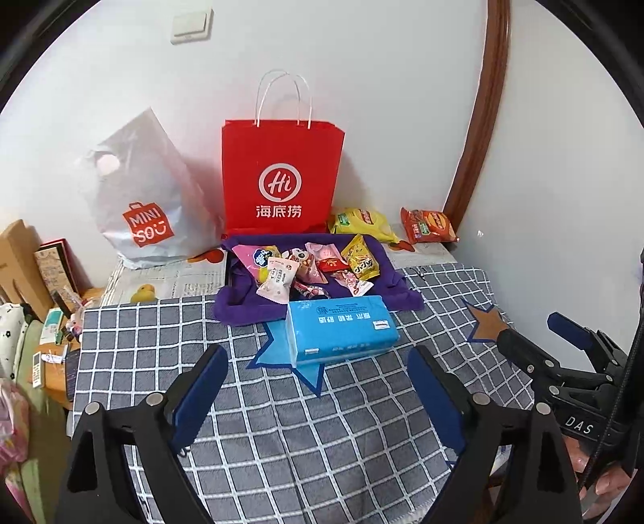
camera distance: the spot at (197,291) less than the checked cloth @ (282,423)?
No.

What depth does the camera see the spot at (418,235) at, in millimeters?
649 millimeters.

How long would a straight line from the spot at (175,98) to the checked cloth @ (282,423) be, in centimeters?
63.3 centimeters.

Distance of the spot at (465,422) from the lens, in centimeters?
6.1 centimeters.

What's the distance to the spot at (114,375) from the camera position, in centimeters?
26.5 centimeters.

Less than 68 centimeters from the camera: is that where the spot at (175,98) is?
Yes.

